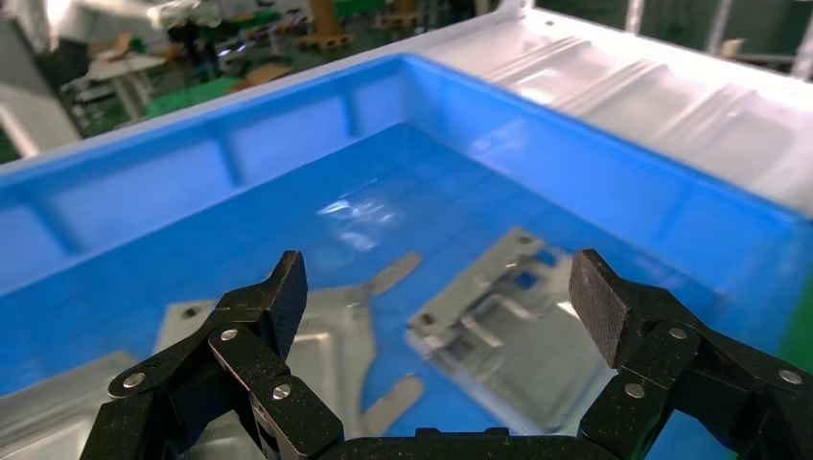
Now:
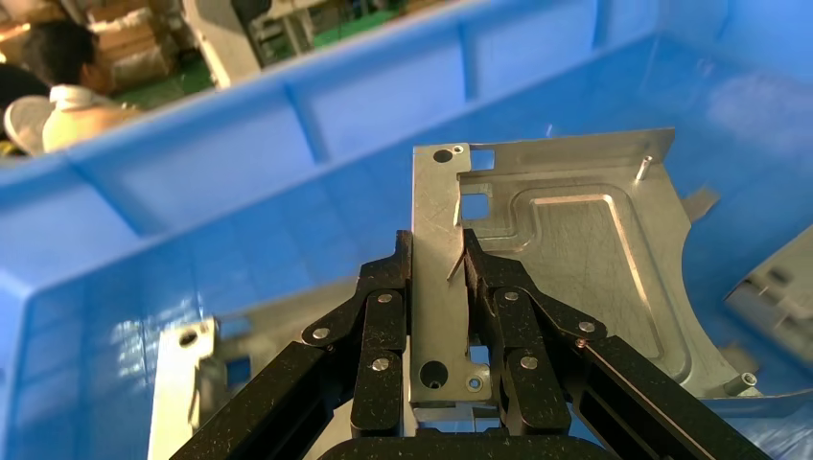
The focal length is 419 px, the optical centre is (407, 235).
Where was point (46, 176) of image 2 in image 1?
out of view
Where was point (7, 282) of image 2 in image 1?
out of view
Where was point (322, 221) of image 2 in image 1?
[73, 318]
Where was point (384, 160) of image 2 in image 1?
[151, 247]
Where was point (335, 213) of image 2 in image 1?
[89, 307]
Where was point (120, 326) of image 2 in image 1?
out of view
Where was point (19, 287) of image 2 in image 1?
out of view
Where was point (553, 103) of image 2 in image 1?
[315, 185]
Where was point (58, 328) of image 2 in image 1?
out of view
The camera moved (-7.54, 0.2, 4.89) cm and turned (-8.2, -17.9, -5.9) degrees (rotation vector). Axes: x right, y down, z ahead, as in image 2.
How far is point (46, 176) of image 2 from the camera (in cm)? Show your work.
Same point in image 1: out of view, so can't triangulate
Depth by eye ≈ 26.1 cm
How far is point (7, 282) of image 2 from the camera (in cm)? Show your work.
Same point in image 1: out of view, so can't triangulate
Depth by eye ≈ 28.7 cm
